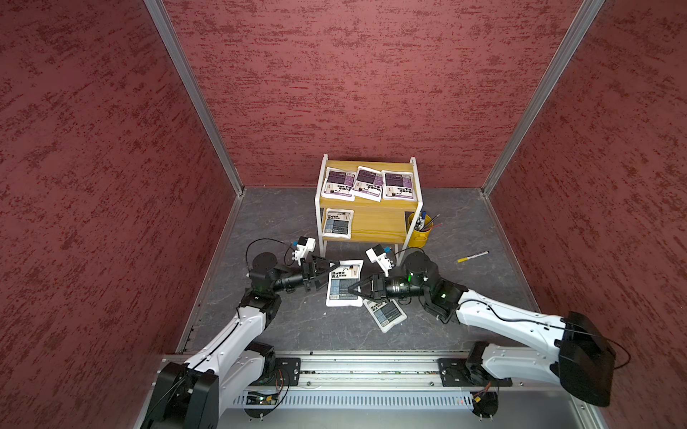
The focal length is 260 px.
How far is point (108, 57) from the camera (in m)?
0.60
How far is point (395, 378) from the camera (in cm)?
74.6
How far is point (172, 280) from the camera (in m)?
0.81
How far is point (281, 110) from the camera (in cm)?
96.3
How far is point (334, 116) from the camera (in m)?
0.98
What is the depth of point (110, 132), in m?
0.60
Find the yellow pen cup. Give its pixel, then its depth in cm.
(423, 223), 98.3 cm
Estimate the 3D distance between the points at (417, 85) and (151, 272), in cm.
100.9
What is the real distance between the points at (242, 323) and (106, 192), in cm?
43.6
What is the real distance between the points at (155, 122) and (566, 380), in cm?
111.6
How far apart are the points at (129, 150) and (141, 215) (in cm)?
16.8
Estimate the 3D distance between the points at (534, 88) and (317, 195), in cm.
84.7
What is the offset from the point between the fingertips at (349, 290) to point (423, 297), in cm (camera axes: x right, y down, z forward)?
17.2, -1.1, -8.8
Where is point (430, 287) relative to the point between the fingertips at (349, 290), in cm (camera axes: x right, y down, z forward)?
18.3, -3.6, -10.1
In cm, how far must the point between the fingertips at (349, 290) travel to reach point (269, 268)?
21.4
